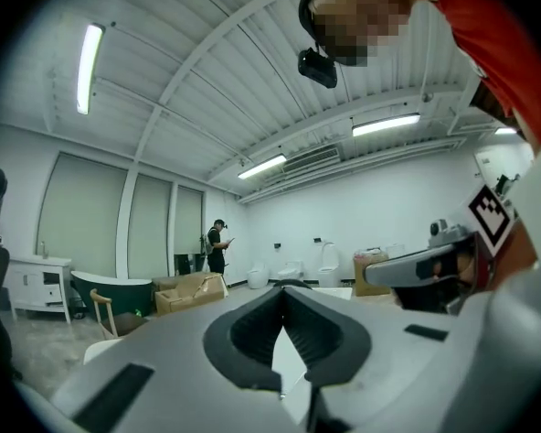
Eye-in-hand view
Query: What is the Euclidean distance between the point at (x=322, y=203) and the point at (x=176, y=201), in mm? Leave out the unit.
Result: 3477
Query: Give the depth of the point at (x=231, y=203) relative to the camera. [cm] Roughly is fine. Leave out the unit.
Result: 412
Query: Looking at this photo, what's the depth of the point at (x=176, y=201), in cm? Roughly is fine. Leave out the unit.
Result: 288
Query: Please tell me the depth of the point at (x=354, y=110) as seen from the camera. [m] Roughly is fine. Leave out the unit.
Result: 1.50
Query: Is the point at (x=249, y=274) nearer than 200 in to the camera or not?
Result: yep
